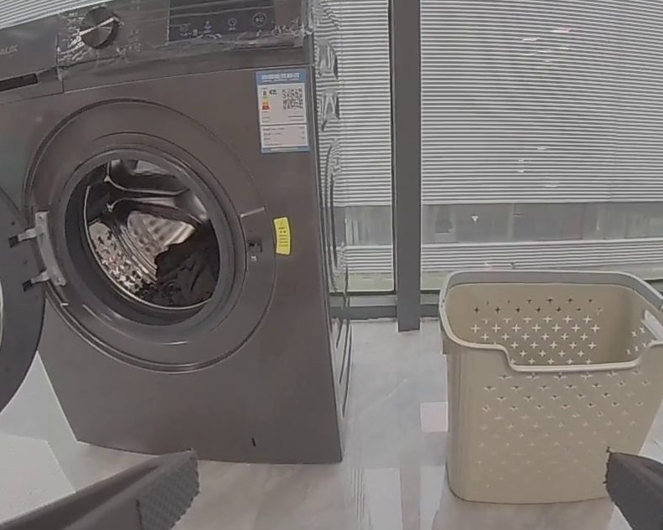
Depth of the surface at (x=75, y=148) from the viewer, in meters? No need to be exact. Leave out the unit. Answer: 0.61
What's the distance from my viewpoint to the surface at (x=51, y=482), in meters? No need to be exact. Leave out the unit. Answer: 0.77
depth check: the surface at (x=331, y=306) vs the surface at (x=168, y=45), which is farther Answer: surface at (x=331, y=306)
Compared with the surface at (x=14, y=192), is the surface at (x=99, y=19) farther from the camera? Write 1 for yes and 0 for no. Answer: 0
